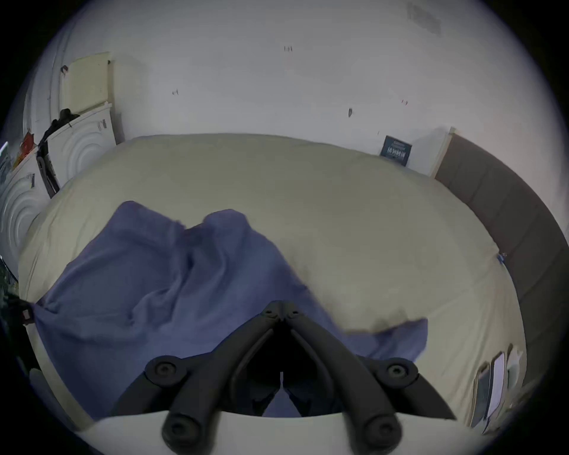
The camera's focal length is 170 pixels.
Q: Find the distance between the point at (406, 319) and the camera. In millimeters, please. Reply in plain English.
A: The point at (406, 319) has a depth from the camera of 165 mm.
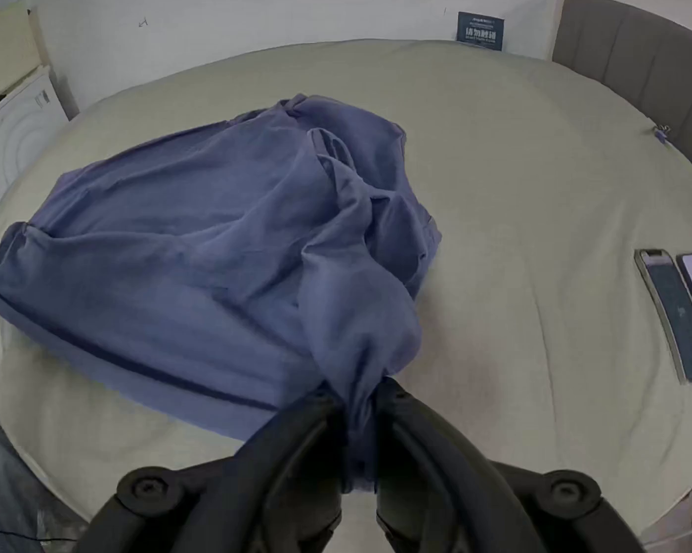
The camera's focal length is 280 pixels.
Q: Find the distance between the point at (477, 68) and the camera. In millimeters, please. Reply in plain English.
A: The point at (477, 68) has a depth from the camera of 450 mm.
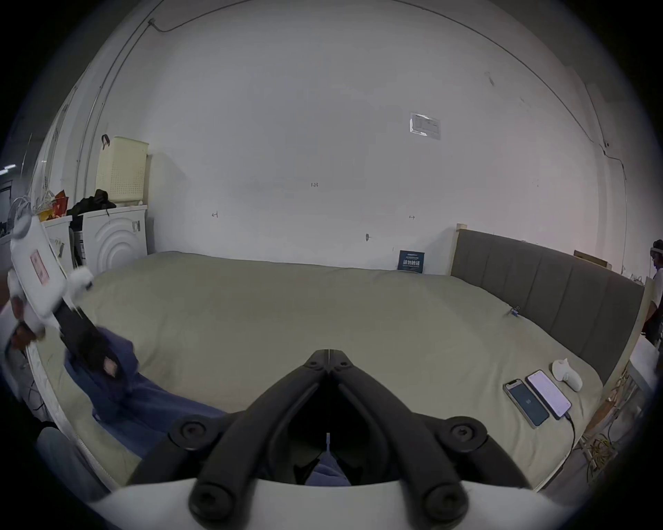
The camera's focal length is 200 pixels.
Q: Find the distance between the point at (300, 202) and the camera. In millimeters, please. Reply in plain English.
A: The point at (300, 202) has a depth from the camera of 1101 mm.
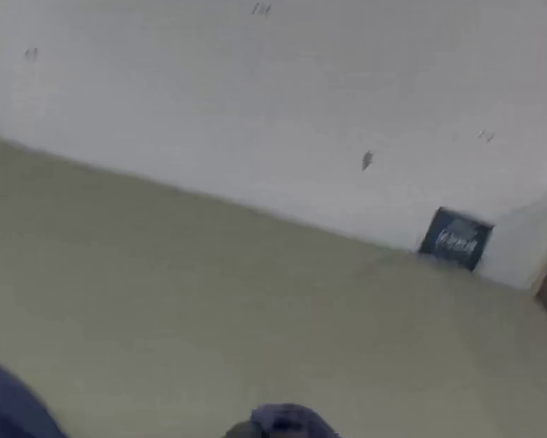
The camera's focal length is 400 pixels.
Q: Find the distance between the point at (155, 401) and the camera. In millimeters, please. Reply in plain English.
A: The point at (155, 401) has a depth from the camera of 479 mm.
